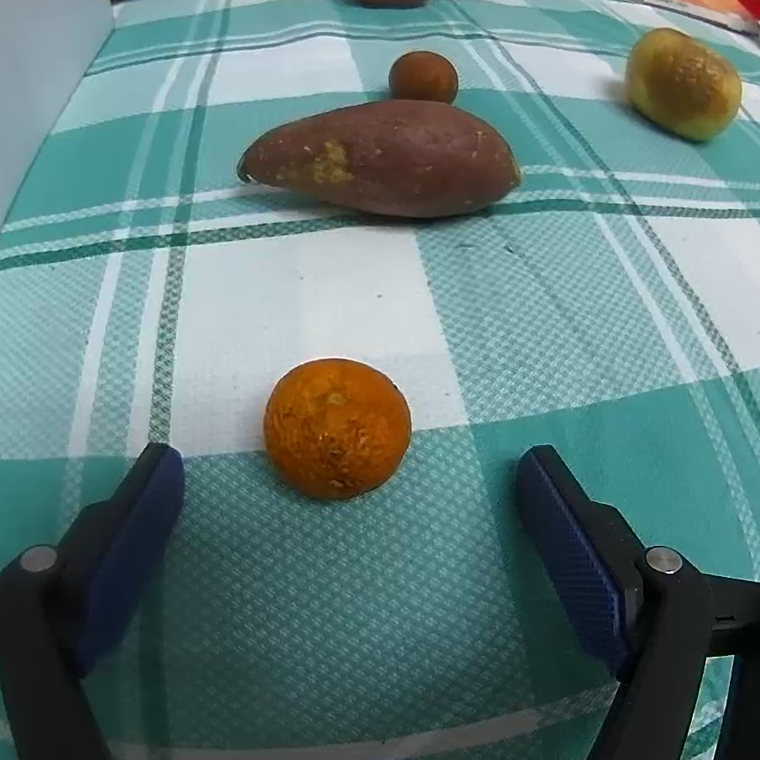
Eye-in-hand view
Measure the small orange at [336, 420] to the sweet potato at [396, 158], straight line.
Answer: Straight line: 87 mm.
Which has the lower depth value, the small orange at [336, 420] or the sweet potato?
Answer: the small orange
width of the small orange at [336, 420]?
Answer: About 31 mm, judging by the image.
